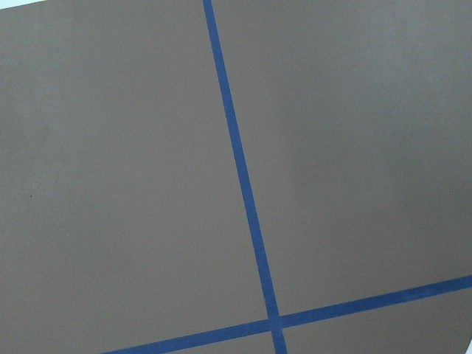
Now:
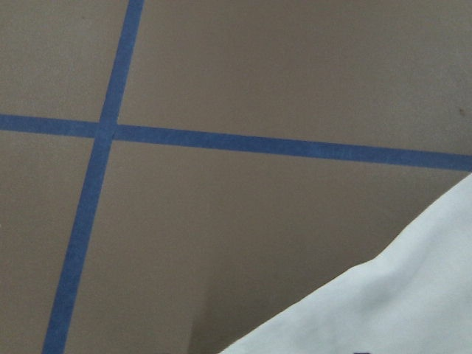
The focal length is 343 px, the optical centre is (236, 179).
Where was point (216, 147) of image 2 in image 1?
[345, 311]
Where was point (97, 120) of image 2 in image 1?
[266, 317]
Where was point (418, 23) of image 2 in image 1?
[438, 176]
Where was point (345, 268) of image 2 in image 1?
out of view
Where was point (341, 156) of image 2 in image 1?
[422, 293]
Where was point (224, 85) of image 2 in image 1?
[333, 263]
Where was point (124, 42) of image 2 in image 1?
[255, 250]
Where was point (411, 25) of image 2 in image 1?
[434, 180]
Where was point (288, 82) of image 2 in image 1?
[372, 249]
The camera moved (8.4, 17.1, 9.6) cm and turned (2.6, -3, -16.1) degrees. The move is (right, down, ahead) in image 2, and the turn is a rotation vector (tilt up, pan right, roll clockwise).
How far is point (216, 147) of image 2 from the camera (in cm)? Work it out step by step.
In image 1: (345, 311)
Lens distortion: small
Corrected for the turn = (345, 311) rotated by (-2.6, 3, 16.1) degrees = (322, 360)
Parallax in y = 360 - 147 = 213 px
Pixels from centre = 360 - 179 = 181 px
Depth = (focal length * move down - pixels from centre * move ahead) / parallax = (343 * 17.1 - 181 * 9.6) / 213 = (5865.3 - 1737.6) / 213 = 4127.7 / 213 = 19.4 cm
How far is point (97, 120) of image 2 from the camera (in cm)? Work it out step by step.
In image 1: (266, 317)
Lens distortion: small
Corrected for the turn = (266, 317) rotated by (-2.6, 3, 16.1) degrees = (242, 341)
Parallax in y = 341 - 120 = 221 px
Pixels from centre = 341 - 179 = 162 px
Depth = (focal length * move down - pixels from centre * move ahead) / parallax = (343 * 17.1 - 162 * 9.6) / 221 = (5865.3 - 1555.2) / 221 = 4310.1 / 221 = 19.5 cm
